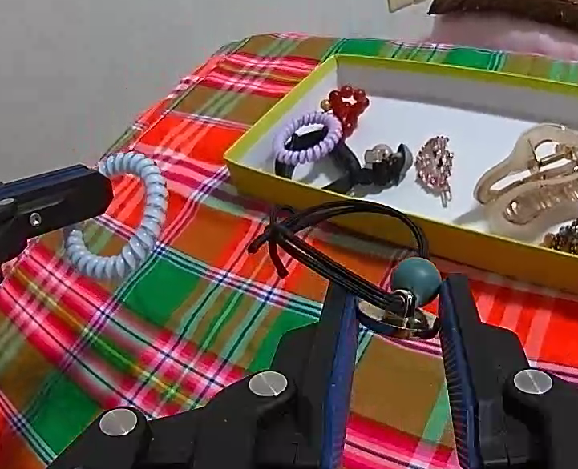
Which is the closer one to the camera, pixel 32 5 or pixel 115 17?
pixel 32 5

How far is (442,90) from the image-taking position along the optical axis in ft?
1.176

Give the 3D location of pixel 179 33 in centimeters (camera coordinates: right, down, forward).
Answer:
(-24.1, -40.2, 94.4)

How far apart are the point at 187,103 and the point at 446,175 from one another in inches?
11.25

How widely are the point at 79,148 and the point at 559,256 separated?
0.964 m

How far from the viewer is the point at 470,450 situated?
0.071 m

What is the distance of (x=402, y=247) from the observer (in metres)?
0.282

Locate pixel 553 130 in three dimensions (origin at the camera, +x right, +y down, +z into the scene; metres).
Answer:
(0.147, -0.056, 0.243)

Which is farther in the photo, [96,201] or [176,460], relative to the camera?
[96,201]

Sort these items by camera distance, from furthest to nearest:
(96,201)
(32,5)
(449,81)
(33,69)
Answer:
1. (33,69)
2. (32,5)
3. (449,81)
4. (96,201)

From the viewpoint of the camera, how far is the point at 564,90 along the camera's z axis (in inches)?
11.59

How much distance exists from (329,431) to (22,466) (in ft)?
0.868

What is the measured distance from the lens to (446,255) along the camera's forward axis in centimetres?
26.3

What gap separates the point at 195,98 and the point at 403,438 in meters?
0.380

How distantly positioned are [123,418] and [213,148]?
0.347 m

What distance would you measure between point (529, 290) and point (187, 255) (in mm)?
216

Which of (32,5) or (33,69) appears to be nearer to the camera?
(32,5)

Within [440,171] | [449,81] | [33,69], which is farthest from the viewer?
[33,69]

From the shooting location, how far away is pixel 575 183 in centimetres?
23.8

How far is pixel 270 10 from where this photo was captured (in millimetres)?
1017

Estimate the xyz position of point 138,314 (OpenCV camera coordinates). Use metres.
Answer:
(-0.099, 0.053, 0.308)

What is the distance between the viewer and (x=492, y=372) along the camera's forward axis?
0.083 m

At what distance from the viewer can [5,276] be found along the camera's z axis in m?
0.371
